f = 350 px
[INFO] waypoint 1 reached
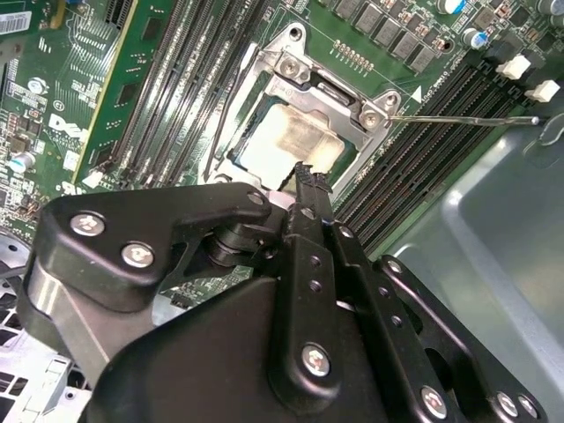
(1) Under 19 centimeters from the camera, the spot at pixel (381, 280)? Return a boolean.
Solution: True
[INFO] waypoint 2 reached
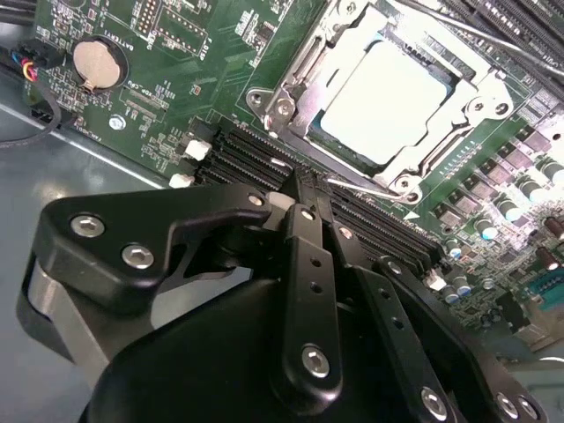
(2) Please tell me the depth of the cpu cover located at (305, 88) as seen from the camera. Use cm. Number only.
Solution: 14.9
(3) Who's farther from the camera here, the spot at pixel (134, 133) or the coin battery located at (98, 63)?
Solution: spot at pixel (134, 133)
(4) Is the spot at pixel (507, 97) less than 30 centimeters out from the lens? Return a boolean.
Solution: True
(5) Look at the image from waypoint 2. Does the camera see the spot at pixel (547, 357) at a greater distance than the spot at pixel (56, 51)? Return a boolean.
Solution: True
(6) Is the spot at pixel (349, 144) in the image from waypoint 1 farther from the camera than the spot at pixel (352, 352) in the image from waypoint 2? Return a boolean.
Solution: True
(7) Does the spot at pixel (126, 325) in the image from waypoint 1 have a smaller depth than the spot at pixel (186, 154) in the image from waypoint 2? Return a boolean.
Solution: True
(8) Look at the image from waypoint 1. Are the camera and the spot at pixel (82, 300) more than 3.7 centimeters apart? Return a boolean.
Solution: True
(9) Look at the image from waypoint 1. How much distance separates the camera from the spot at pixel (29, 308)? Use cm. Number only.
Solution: 7.3
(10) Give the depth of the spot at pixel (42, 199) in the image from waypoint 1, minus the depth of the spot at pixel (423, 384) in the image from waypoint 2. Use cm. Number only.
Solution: 13.4
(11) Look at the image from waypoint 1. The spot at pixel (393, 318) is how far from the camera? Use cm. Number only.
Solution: 8.5
